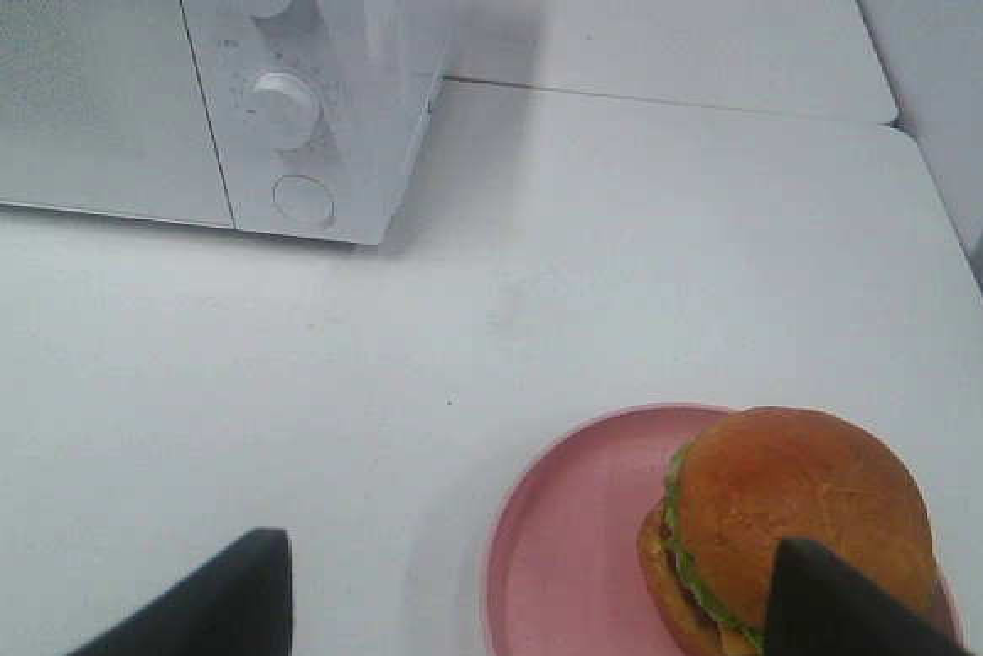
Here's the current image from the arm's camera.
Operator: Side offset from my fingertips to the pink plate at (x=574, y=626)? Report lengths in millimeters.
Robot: 19 mm right.
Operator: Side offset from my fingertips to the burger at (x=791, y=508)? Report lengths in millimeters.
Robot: 97 mm right.
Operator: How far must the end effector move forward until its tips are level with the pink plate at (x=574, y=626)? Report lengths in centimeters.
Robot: 20.5 cm.
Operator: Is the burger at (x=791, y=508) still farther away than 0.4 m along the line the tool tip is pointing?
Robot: No.
